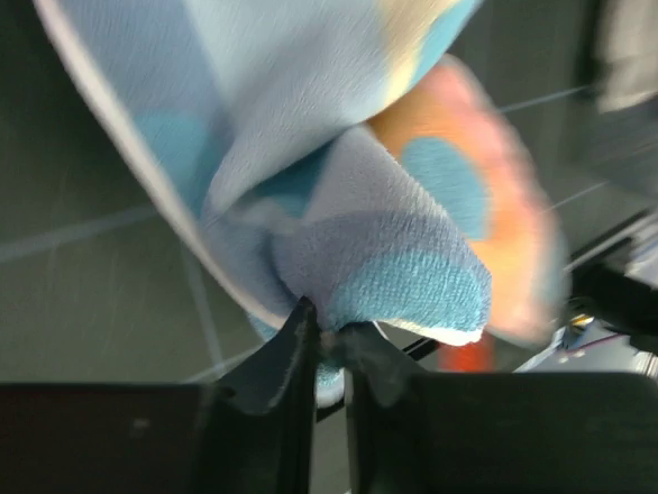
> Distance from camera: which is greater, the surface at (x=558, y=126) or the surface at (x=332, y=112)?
the surface at (x=558, y=126)
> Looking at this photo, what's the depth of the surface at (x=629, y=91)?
35.7 centimeters
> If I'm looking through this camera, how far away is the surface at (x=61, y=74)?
17.5 centimeters
